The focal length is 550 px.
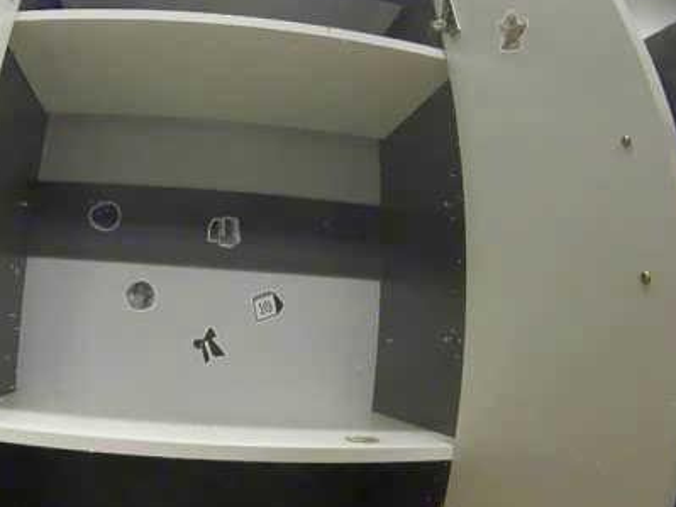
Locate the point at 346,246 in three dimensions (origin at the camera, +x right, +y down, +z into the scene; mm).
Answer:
(12, -11, 736)

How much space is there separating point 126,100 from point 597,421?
24.90 inches

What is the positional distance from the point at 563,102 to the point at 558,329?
188mm

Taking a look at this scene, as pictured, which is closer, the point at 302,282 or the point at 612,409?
the point at 612,409

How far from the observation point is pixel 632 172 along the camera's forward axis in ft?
1.019

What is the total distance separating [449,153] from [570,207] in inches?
8.65

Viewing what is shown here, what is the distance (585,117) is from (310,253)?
0.440m

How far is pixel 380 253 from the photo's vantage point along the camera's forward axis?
0.749 meters

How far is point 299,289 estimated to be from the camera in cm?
70.9

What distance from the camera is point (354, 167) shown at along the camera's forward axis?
75.6 centimetres

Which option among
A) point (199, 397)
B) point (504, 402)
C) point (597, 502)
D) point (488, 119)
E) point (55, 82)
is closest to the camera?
point (597, 502)

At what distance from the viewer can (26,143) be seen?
0.562 m

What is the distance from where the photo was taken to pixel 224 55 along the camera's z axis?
0.545m

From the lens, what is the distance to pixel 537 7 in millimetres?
397

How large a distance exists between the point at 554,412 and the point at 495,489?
0.096m

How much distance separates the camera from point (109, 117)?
0.665 m

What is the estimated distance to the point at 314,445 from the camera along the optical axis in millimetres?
432

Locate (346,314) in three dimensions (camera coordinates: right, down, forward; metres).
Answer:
(0.012, 0.090, 0.726)

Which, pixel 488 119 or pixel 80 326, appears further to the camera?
pixel 80 326

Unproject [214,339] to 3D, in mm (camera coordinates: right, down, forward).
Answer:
(-154, 123, 669)

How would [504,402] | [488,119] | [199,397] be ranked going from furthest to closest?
1. [199,397]
2. [488,119]
3. [504,402]

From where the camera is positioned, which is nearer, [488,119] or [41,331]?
[488,119]

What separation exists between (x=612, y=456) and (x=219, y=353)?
50.3cm
